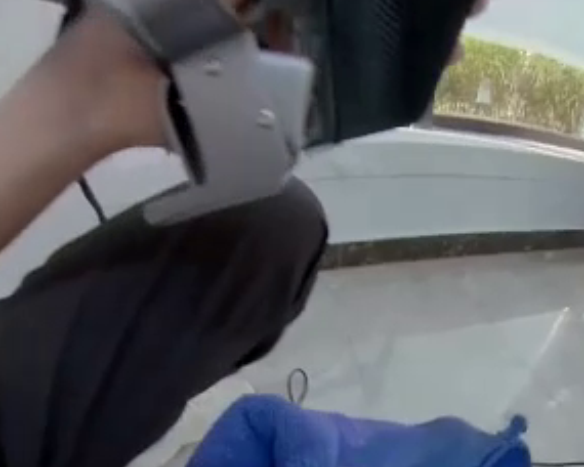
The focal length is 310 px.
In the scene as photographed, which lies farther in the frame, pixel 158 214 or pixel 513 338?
pixel 513 338

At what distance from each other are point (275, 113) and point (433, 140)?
88.1cm

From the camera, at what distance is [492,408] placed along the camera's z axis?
482 mm

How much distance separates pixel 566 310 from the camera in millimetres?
726

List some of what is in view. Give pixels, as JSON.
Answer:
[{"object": "cloth", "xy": [369, 451]}]

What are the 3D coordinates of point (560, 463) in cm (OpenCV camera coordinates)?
(50.2, 38.9, 34.4)

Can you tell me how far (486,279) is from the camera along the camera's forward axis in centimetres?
88.1

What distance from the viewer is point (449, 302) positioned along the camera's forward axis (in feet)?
2.601

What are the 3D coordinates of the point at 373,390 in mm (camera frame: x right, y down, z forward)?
(168, 312, 557)

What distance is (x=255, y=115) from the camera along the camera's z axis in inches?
4.05

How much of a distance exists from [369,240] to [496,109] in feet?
2.728

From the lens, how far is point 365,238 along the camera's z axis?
0.939 meters

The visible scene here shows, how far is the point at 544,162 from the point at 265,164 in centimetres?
117.0

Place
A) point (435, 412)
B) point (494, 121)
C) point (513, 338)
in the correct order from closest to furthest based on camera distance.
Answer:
1. point (435, 412)
2. point (513, 338)
3. point (494, 121)

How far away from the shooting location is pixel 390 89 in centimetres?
12.6

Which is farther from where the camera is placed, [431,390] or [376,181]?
[376,181]

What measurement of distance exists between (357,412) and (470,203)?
75.5 cm

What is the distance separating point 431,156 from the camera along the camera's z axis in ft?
2.795
